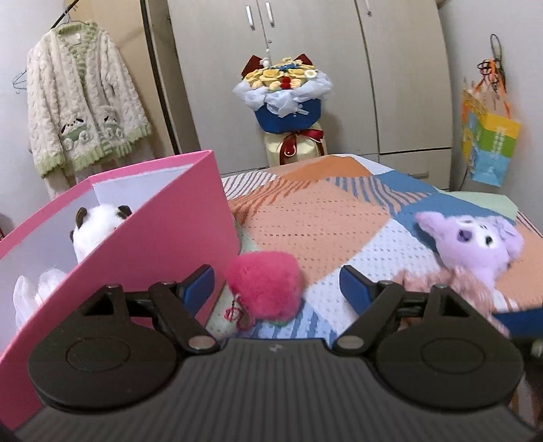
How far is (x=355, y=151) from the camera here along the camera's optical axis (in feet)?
3.02

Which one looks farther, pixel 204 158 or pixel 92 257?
pixel 204 158

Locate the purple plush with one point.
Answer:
(475, 244)

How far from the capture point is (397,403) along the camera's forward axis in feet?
0.12

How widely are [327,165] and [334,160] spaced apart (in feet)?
0.07

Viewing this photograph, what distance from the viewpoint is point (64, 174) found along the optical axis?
71.3cm

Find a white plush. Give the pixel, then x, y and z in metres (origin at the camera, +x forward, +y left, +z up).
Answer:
[96, 226], at (0.173, 0.148, -0.014)

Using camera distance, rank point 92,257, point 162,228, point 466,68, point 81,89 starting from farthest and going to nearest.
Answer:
point 81,89 > point 466,68 > point 162,228 > point 92,257

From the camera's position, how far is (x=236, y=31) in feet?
2.46

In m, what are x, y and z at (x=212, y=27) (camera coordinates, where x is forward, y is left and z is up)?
(0.744, 0.228, 0.675)

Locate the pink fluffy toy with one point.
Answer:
(266, 285)

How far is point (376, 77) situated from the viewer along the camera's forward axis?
0.77m

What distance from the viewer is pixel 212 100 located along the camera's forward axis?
885 millimetres

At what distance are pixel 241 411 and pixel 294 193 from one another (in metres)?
0.28

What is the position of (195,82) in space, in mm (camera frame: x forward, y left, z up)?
(855, 303, 487)

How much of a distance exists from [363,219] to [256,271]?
0.13 metres

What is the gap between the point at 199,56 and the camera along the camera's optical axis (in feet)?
2.64

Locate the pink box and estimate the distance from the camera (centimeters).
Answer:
(163, 231), 14.5 centimeters

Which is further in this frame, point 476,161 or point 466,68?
point 466,68

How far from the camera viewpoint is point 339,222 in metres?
0.25

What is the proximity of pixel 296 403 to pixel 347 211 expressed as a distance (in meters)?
0.23

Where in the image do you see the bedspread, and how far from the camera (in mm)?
(315, 224), 260 mm
